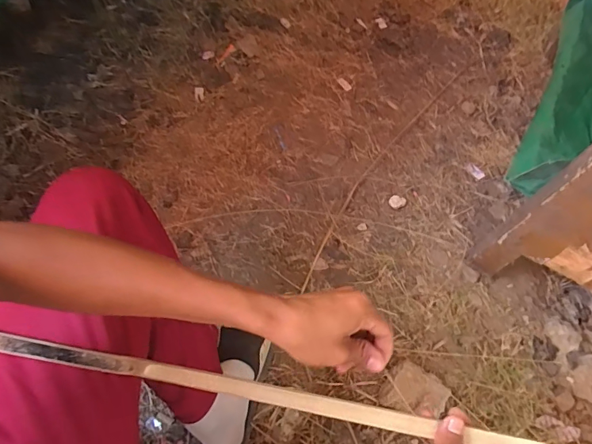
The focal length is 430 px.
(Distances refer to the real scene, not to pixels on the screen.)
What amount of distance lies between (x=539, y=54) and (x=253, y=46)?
0.796 meters

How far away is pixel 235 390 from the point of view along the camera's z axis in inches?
16.51

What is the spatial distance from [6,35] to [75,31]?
0.178 m

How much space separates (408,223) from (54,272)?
2.383 ft

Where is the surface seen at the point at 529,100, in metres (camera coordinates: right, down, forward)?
(0.612, -0.319, 1.098)

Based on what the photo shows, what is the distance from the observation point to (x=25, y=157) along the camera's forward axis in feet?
3.284

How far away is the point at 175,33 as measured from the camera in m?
1.190

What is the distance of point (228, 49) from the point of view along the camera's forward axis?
1.181 m

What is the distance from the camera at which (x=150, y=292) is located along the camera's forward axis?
0.371m

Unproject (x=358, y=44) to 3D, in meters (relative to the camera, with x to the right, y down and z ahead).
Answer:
(0.175, -0.498, 1.199)

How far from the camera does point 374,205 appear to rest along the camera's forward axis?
0.964m

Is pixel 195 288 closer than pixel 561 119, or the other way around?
pixel 195 288

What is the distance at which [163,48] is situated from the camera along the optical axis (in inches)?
46.24

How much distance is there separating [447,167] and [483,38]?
48.5cm

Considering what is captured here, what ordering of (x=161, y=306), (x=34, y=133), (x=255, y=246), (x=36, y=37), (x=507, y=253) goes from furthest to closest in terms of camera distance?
(x=36, y=37) → (x=34, y=133) → (x=255, y=246) → (x=507, y=253) → (x=161, y=306)

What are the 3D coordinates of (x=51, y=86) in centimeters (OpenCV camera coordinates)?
(-60.0, -33.4, 109.1)

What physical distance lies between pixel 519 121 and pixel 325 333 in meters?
0.946

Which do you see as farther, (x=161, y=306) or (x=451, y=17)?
(x=451, y=17)

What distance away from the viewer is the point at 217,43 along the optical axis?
1.186 m

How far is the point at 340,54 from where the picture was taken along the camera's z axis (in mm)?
1183

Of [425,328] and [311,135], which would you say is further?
[311,135]

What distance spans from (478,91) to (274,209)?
637mm

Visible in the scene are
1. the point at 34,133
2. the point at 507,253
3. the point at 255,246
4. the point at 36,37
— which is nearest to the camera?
the point at 507,253
